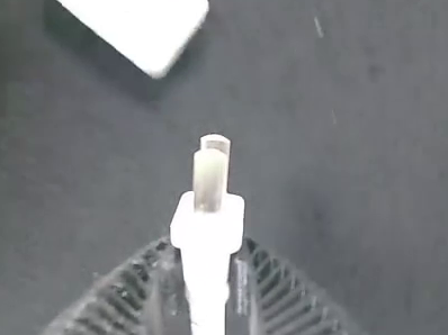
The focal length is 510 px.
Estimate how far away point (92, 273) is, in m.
0.176
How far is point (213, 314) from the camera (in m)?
0.124
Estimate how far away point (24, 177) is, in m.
0.170
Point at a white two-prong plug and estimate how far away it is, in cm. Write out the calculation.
Pixel: (208, 222)
Opposite edges: (172, 244), (232, 253)
Span in pixels = √((232 - 172)² + (253 - 244)²) = 61 px
Physical span ≈ 1.4 cm
Distance = focal length · physical span / span in pixels = 510 · 1.4 / 61 = 11.7 cm
